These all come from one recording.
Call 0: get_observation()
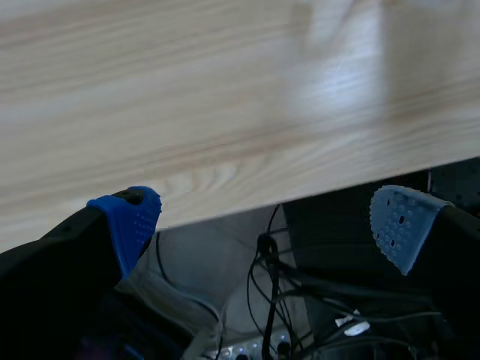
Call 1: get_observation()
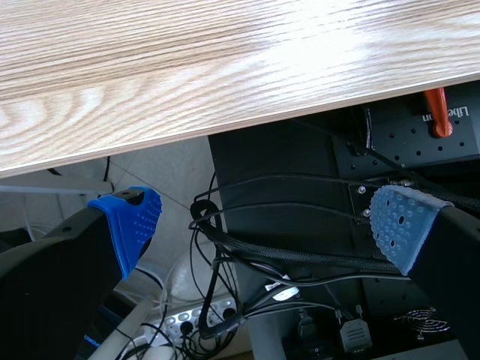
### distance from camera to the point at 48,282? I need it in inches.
2.6

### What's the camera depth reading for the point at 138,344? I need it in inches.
34.0

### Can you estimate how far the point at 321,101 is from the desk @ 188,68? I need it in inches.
3.0

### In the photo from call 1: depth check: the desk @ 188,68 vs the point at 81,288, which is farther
desk @ 188,68

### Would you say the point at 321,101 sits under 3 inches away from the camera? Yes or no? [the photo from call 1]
No

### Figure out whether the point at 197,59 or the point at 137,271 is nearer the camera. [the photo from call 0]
point at 197,59

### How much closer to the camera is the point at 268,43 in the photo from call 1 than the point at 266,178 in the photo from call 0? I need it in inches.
1.9

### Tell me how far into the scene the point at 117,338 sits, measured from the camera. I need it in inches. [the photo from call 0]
30.2

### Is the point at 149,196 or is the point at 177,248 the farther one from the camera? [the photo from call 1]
point at 177,248

